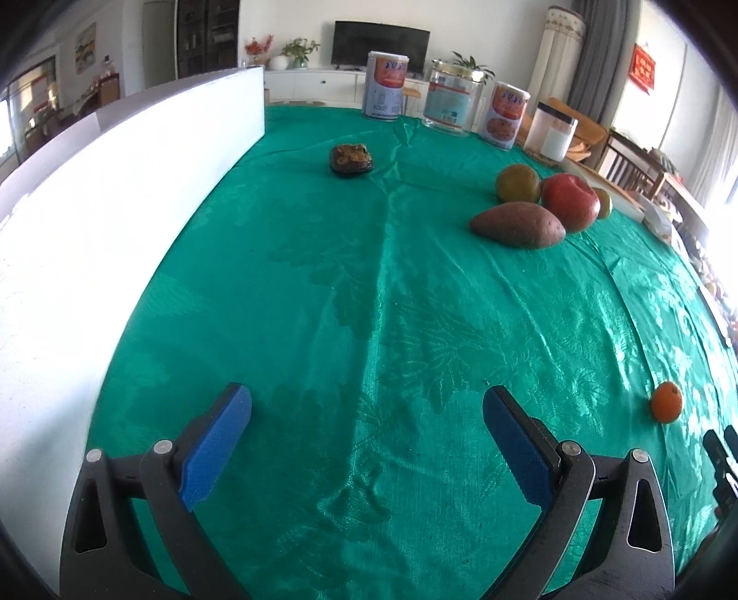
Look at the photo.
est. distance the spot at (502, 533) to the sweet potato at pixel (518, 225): 0.201 m
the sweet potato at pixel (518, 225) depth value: 0.189 m
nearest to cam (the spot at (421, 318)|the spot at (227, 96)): the spot at (421, 318)
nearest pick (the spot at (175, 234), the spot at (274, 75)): the spot at (175, 234)
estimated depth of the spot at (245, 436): 0.102 m
